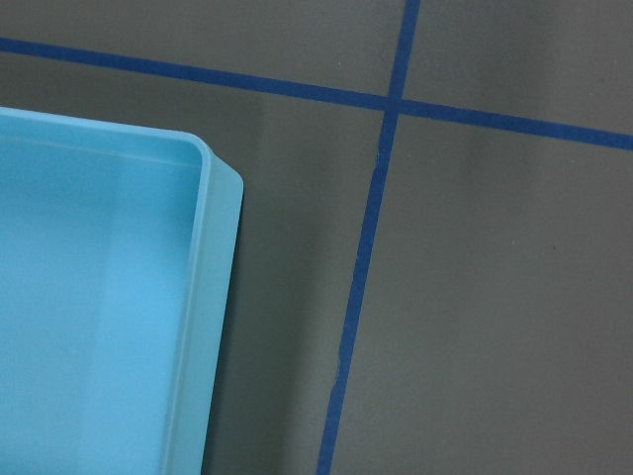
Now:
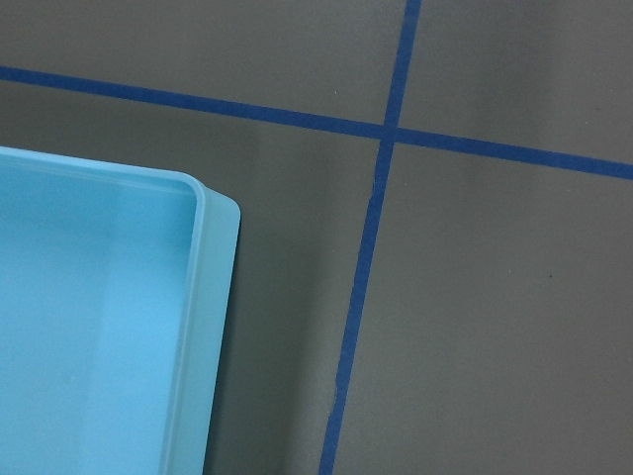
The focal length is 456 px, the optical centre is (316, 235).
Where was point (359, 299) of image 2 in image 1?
[362, 271]
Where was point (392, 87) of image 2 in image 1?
[396, 58]
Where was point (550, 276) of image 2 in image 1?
[553, 248]
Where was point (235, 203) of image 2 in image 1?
[239, 175]
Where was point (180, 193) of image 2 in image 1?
[183, 165]
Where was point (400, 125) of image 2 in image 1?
[404, 96]
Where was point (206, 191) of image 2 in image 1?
[211, 156]
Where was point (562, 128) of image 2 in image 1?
[566, 99]
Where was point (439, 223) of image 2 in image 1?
[443, 195]
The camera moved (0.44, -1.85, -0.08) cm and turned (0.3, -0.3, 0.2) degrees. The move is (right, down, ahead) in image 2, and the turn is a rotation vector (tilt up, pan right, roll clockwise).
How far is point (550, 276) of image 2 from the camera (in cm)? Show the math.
Same point in image 1: (553, 248)
Lens distortion: small
Corrected for the turn = (553, 248) rotated by (-0.3, 0.3, -0.2) degrees = (556, 250)
Shift in y = 250 - 276 = -26 px
Pixels from centre = 250 - 235 = 15 px
Depth = (focal length * move down - pixels from centre * move ahead) / shift = (456 * (-1.85) - 15 * (-0.08)) / (-26) = (-843.6 - (-1.2)) / (-26) = -842.4 / (-26) = 32.4 cm
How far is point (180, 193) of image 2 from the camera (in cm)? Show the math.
Same point in image 1: (183, 165)
Lens distortion: small
Corrected for the turn = (183, 165) rotated by (-0.3, 0.3, -0.2) degrees = (185, 168)
Shift in y = 168 - 193 = -25 px
Pixels from centre = 168 - 235 = -67 px
Depth = (focal length * move down - pixels from centre * move ahead) / shift = (456 * (-1.85) - (-67) * (-0.08)) / (-25) = (-843.6 - 5.36) / (-25) = -848.96 / (-25) = 34.0 cm
